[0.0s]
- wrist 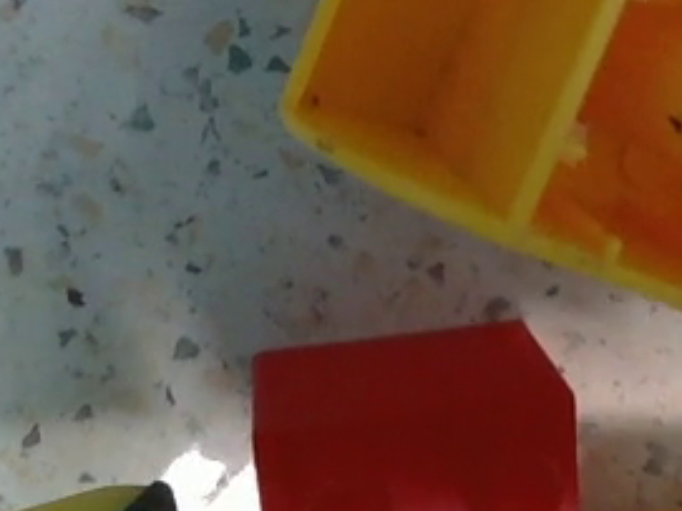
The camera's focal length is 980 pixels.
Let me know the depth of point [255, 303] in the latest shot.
0.110 m
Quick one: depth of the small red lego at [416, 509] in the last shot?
0.097 m
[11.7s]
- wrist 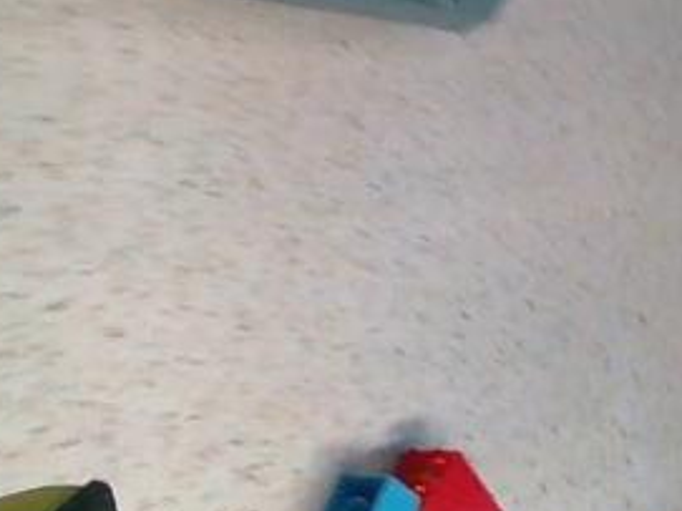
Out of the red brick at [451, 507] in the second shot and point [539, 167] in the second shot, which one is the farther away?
point [539, 167] in the second shot
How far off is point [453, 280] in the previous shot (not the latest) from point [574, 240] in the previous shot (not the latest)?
0.044 m
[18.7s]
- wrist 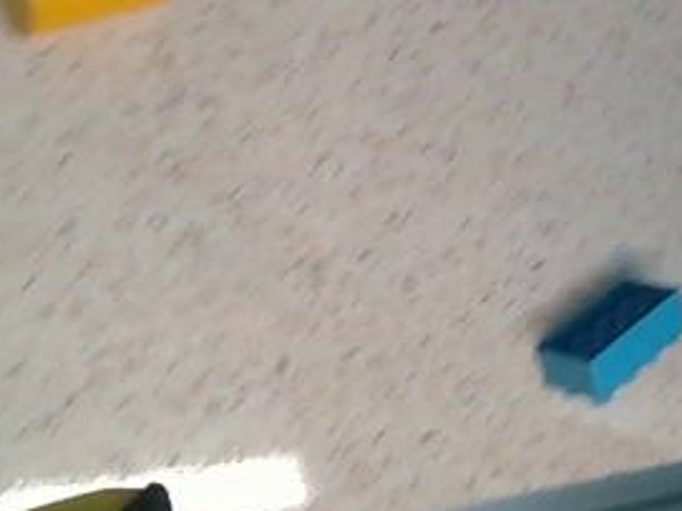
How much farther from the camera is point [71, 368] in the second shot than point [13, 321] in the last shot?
0.057 m
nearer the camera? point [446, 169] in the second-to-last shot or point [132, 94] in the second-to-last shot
point [132, 94] in the second-to-last shot
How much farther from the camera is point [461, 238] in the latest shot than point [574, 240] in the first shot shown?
0.317 m
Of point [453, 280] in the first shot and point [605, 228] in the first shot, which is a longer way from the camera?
point [453, 280] in the first shot
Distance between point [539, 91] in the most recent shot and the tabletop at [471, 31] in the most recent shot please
0.043 m
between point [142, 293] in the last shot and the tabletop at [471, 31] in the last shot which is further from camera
the tabletop at [471, 31] in the last shot
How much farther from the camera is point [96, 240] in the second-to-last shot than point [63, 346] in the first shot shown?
0.256 m
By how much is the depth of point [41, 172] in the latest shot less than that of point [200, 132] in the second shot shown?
0.102 m
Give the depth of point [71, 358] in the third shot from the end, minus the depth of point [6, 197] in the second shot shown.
-0.237 m
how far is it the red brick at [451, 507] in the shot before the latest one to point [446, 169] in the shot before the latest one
0.163 m
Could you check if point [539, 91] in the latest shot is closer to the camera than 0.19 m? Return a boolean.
false
